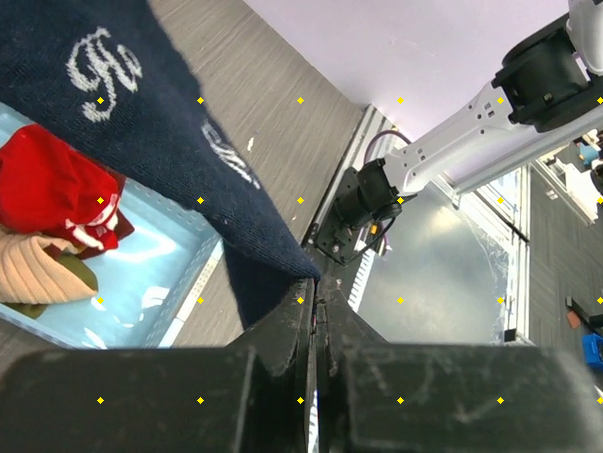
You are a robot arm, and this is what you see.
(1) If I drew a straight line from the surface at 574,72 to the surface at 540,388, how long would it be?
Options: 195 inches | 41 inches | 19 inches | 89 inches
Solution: 19 inches
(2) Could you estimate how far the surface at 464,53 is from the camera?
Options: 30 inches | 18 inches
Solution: 30 inches
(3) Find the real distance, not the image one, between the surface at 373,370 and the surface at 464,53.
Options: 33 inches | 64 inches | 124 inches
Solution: 33 inches
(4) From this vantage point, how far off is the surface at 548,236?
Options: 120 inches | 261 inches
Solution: 120 inches
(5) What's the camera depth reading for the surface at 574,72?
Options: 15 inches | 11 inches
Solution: 15 inches
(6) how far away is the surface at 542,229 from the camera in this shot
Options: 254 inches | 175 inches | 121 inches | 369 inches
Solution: 121 inches
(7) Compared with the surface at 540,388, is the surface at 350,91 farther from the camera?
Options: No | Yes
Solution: Yes
